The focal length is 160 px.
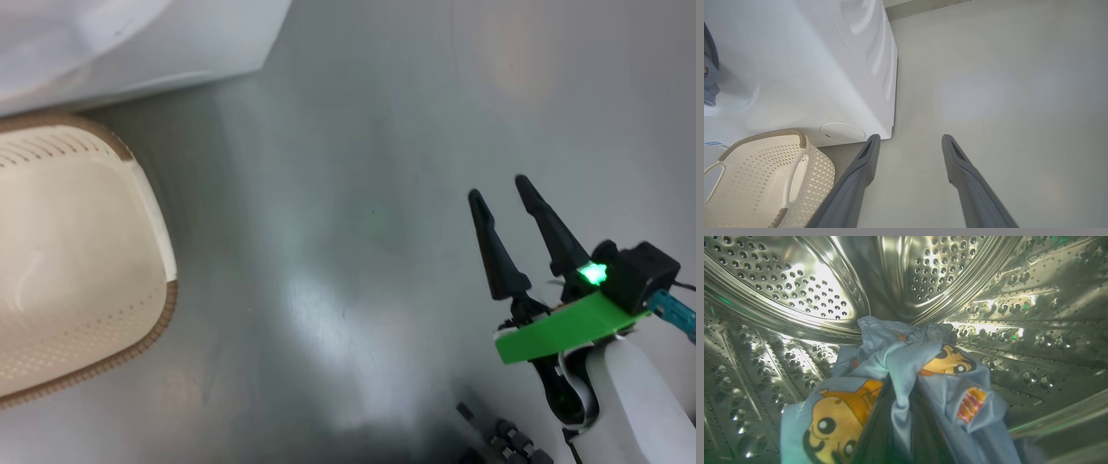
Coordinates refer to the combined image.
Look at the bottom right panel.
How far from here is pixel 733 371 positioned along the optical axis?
172mm
